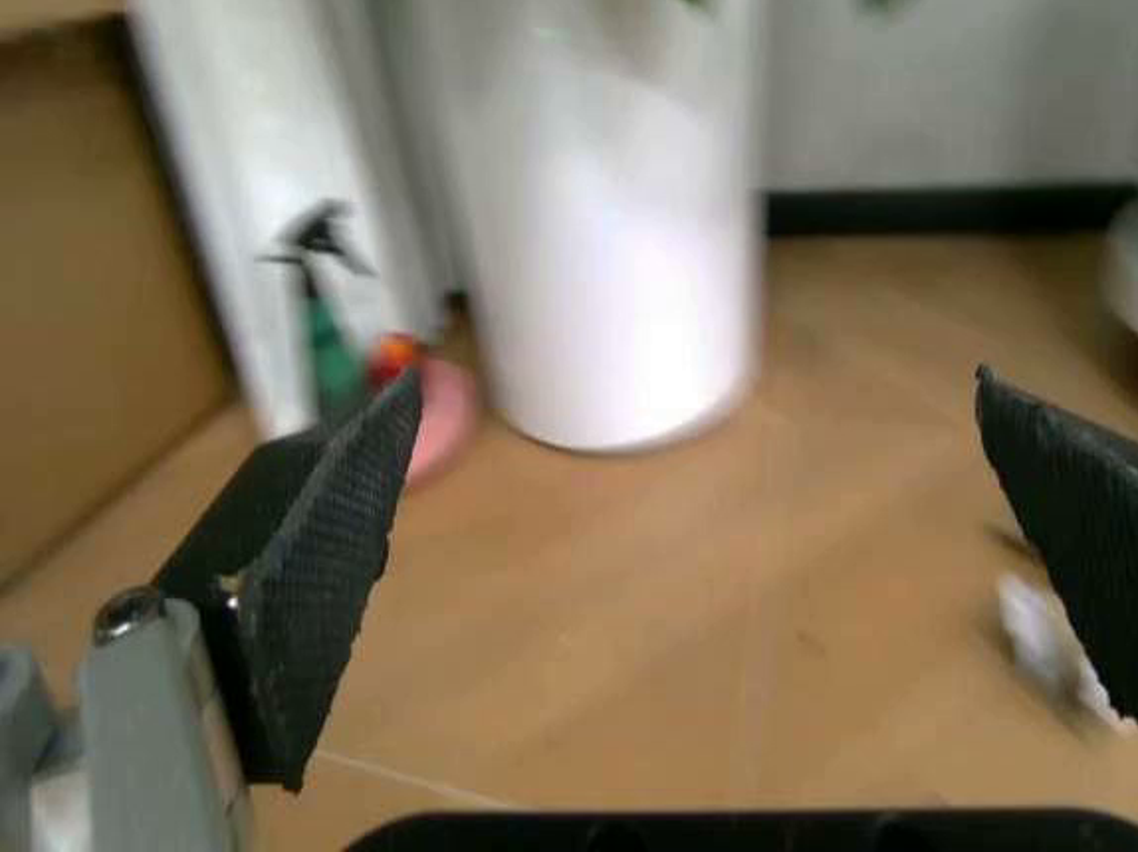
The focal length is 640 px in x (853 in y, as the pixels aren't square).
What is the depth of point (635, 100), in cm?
59.4
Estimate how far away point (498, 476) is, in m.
0.734
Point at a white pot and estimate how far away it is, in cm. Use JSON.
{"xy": [591, 104], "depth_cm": 59.0}
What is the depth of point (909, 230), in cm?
104.9
